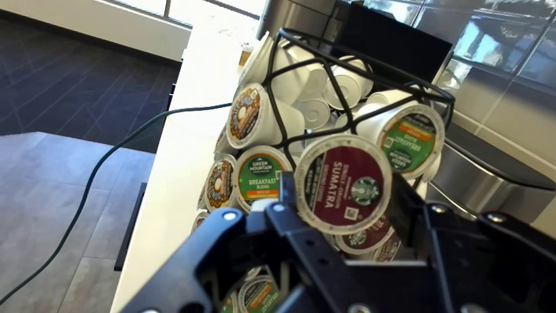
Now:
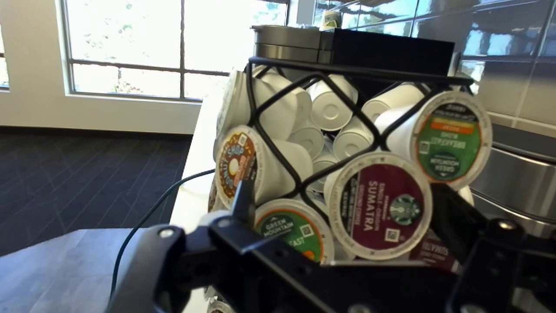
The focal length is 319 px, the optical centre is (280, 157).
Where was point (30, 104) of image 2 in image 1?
out of view
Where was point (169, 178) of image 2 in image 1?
[139, 100]
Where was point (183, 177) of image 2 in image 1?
[172, 108]
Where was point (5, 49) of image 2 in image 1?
out of view
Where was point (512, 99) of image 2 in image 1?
[483, 108]
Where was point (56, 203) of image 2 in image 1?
[14, 99]
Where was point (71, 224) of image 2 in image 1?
[29, 124]
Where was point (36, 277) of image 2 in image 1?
out of view
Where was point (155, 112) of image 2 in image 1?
[133, 25]
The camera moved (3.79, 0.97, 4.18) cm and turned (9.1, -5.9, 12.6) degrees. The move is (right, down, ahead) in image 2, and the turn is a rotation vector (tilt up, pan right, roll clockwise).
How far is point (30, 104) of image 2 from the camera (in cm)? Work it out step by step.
Match in image 1: out of view, so can't triangulate
Depth by eye ≈ 354.6 cm
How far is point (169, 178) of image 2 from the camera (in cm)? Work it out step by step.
Match in image 1: (139, 100)
Lens distortion: small
Without the rotation = (139, 100) rotated by (-9.1, 5.9, -12.6) degrees = (174, 179)
Shift in x = 174 − 169 = 5 px, too small to triangulate
Depth by eye ≈ 284.8 cm
